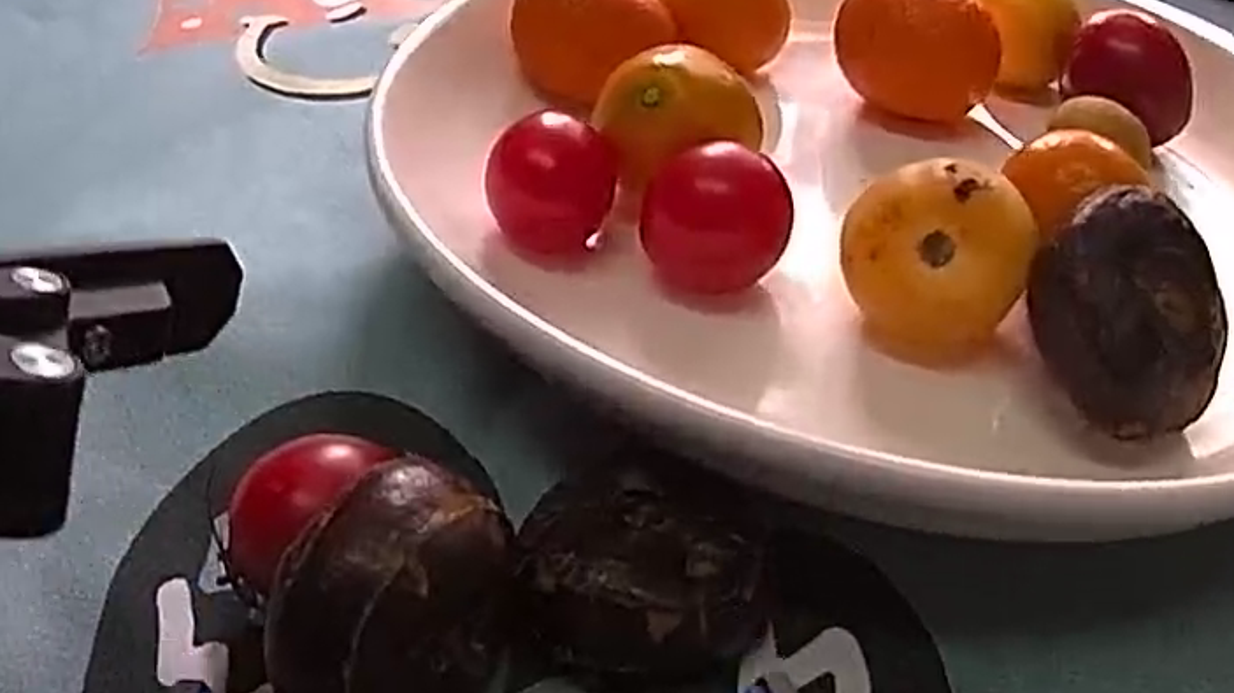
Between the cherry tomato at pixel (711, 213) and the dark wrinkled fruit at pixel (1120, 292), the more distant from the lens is the cherry tomato.
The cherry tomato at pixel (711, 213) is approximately three centimetres in width.
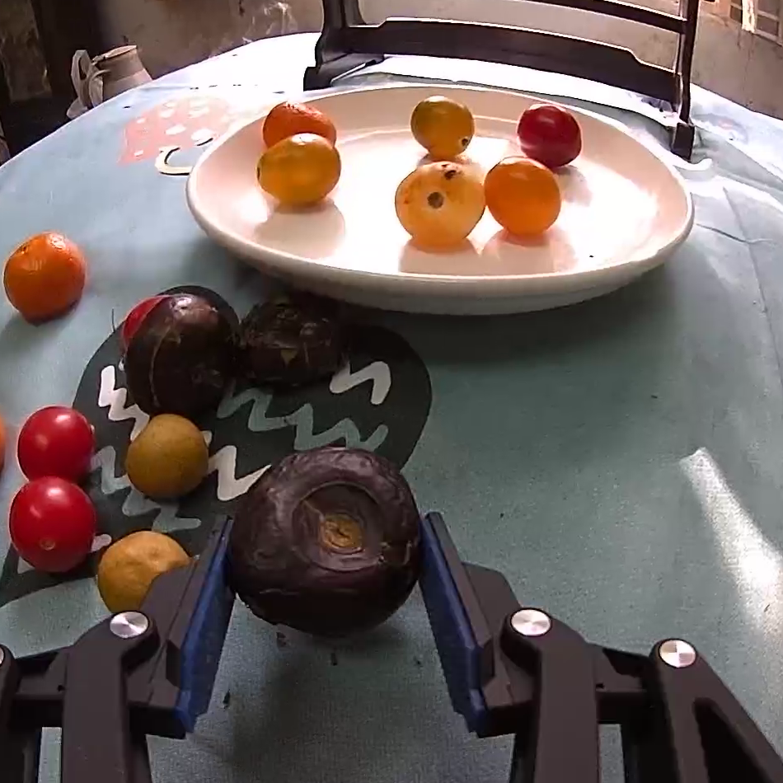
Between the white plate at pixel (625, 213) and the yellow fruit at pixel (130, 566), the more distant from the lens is the white plate.
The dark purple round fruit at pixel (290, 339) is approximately four centimetres in width.
